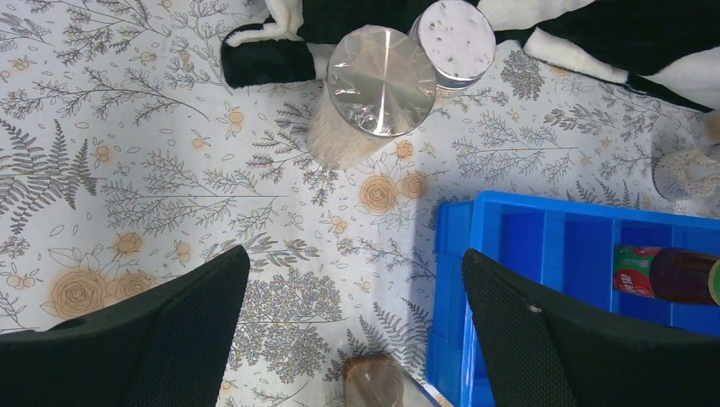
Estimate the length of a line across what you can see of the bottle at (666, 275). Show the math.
Physical size: about 4.7 cm
Edge pixels: (665, 299), (669, 249)
Size in pixels = sqrt((669 - 665)^2 + (299 - 249)^2) = 50 px
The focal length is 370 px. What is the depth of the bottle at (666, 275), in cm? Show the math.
Distance = focal length * physical size / size in pixels = 370 * 4.7 / 50 = 34.8 cm
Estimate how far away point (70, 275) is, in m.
0.304
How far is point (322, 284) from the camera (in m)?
0.355
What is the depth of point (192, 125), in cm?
33.5
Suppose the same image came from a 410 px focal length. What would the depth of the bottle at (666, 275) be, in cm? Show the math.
Distance = focal length * physical size / size in pixels = 410 * 4.7 / 50 = 38.5 cm
